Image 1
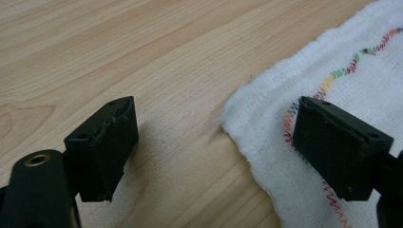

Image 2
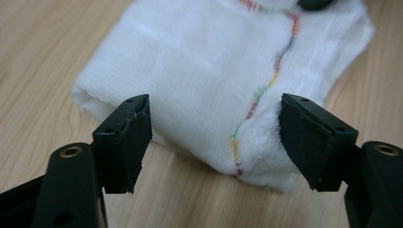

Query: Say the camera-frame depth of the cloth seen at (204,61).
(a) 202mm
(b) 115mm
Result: b
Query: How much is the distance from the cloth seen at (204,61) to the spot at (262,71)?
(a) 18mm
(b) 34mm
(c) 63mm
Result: b
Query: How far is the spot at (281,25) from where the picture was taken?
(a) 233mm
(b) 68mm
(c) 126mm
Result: c
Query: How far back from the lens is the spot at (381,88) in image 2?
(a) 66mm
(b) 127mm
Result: b
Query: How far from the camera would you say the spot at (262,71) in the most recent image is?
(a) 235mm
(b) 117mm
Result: b
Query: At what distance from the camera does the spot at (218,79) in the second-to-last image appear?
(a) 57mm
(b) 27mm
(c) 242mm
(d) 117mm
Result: d
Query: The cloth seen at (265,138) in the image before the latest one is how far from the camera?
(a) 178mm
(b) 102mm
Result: b
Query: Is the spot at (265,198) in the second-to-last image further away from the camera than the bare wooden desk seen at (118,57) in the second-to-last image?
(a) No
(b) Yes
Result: a
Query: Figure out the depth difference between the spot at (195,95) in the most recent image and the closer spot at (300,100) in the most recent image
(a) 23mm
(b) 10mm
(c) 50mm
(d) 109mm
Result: a
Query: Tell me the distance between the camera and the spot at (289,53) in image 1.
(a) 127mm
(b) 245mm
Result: a
